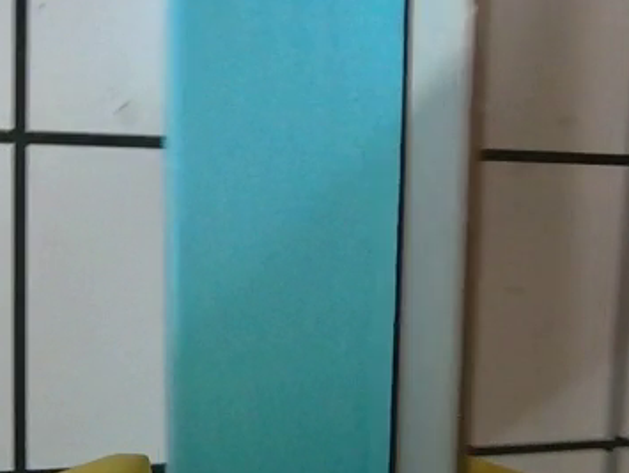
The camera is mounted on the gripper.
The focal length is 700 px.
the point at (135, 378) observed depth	20.7 centimeters.
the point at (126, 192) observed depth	20.1 centimeters.
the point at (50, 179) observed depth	19.5 centimeters.
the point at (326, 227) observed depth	6.1 centimeters.
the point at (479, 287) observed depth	23.6 centimeters.
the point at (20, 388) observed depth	19.8 centimeters.
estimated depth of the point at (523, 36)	23.1 centimeters.
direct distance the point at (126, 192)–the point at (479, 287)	11.8 centimeters.
